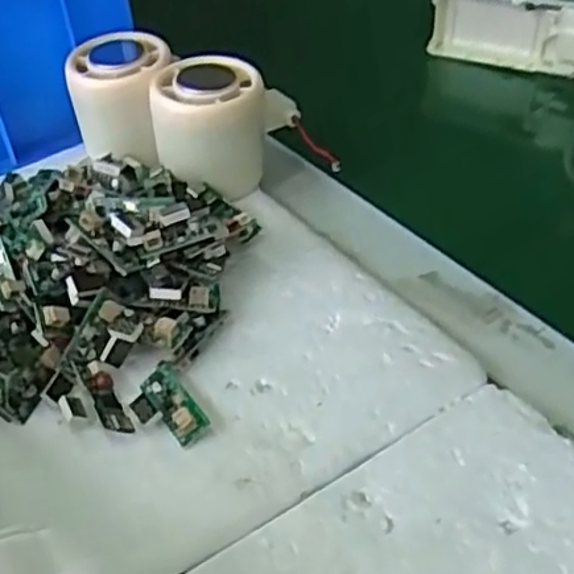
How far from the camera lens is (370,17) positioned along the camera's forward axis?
83.7 cm

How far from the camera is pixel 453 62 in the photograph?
55.4 cm

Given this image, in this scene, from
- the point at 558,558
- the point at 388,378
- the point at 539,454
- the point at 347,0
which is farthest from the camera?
the point at 347,0

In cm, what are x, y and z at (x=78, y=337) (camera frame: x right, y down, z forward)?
(-8.6, 2.1, 31.8)

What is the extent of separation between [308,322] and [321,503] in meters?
0.09

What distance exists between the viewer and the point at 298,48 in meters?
0.85

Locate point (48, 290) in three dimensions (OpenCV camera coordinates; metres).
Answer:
(-0.099, 0.002, 0.319)

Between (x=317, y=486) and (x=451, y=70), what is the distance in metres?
0.36

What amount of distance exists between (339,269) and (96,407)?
5.07 inches

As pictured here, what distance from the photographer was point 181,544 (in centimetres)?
26.7

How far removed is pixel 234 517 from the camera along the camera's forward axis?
27.4 centimetres

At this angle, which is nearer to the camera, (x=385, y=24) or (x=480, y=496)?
(x=480, y=496)

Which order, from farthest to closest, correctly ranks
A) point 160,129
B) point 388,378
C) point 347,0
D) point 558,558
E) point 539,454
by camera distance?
1. point 347,0
2. point 160,129
3. point 388,378
4. point 539,454
5. point 558,558

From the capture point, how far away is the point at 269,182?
0.43m

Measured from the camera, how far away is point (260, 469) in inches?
11.31

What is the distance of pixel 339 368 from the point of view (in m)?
0.32

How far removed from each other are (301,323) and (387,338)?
0.122 ft

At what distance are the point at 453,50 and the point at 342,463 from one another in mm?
351

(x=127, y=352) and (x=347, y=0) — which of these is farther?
(x=347, y=0)

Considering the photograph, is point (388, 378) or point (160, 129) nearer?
point (388, 378)

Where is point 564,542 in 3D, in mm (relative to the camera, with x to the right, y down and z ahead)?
(92, 86, 262)

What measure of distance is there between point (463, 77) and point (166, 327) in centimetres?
33.0

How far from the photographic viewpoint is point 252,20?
32.97 inches
